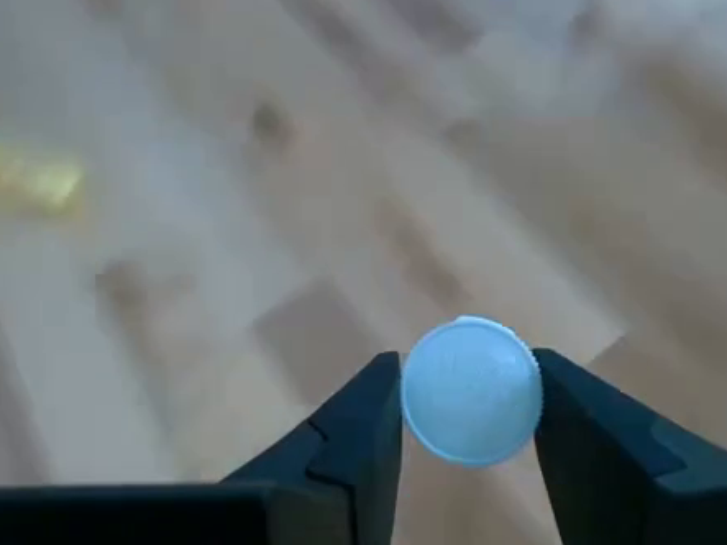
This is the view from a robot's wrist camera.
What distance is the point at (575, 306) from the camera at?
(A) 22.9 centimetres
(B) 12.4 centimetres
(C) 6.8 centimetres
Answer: A
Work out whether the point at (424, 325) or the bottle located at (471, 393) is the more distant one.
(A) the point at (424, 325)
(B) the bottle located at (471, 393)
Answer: A
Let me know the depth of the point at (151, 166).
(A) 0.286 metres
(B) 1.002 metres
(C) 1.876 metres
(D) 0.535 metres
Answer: A
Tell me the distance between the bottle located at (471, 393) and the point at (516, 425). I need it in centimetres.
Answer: 1.0 centimetres
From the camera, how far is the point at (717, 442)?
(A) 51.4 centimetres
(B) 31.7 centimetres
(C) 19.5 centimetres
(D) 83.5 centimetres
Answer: C
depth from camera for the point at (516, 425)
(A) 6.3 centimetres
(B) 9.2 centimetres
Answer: B
